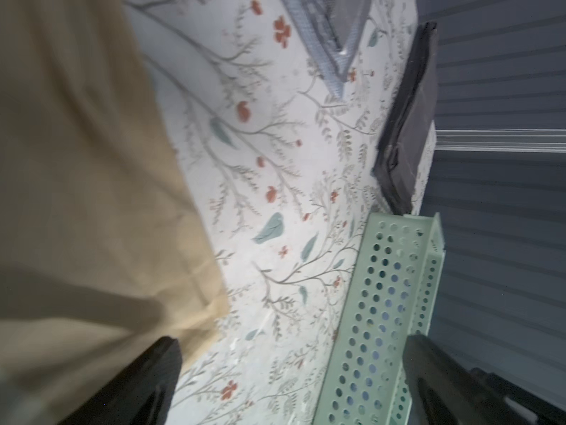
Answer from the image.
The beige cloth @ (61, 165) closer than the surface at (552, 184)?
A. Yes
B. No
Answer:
A.
